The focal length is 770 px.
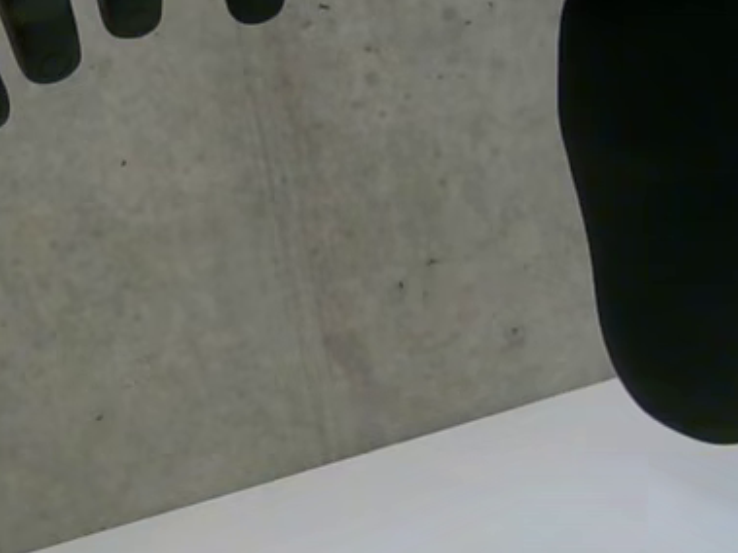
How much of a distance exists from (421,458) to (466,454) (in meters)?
0.040

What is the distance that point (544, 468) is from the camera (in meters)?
0.628

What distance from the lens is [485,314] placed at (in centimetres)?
79.5

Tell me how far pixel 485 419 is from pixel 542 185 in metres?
0.246

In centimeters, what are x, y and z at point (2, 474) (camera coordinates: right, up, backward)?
(-32.0, -17.3, -63.0)

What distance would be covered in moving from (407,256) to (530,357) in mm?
175

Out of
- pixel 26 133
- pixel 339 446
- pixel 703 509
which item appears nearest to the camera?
pixel 703 509

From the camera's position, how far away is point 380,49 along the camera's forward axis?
74.4 cm

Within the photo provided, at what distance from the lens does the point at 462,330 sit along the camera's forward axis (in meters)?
0.787

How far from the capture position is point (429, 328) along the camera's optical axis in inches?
30.44

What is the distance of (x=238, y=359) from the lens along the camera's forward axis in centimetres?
70.4

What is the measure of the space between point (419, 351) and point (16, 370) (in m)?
0.381

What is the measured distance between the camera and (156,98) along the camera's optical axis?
0.668m

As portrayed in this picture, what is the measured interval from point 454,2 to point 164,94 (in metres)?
0.301

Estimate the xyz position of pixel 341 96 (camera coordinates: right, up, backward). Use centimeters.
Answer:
(-2.7, 17.0, -73.2)

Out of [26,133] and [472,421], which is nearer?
[26,133]

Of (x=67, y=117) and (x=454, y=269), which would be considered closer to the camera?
(x=67, y=117)

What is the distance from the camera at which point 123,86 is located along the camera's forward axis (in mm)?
657

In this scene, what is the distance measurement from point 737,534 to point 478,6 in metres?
0.531

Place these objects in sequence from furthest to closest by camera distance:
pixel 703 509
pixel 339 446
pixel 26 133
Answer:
1. pixel 339 446
2. pixel 26 133
3. pixel 703 509

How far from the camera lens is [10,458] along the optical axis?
0.631 metres

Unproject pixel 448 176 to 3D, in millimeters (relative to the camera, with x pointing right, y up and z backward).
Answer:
(77, 99, -775)
